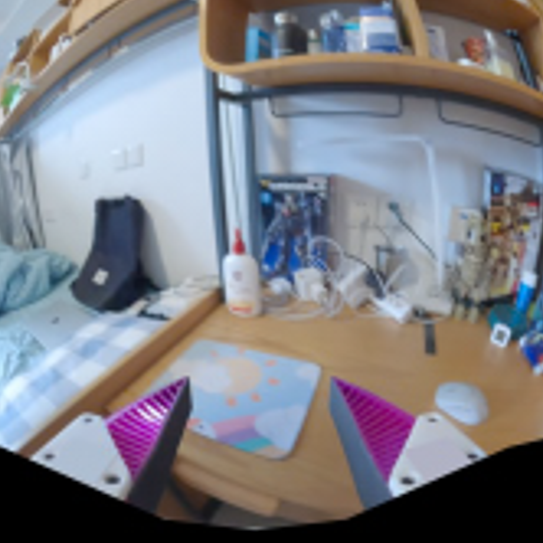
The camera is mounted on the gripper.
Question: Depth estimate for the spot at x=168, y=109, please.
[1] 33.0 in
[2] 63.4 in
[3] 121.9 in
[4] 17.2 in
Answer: 1

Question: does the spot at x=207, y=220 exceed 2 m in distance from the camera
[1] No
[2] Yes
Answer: 1

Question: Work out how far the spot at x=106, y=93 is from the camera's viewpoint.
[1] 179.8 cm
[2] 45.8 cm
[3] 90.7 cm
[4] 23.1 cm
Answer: 3

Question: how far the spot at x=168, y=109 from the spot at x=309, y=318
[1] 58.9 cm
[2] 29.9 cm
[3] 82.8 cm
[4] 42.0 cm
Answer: 3

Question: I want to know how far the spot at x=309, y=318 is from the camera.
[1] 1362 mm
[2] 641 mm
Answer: 2

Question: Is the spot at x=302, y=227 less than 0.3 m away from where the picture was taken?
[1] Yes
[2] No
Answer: 2

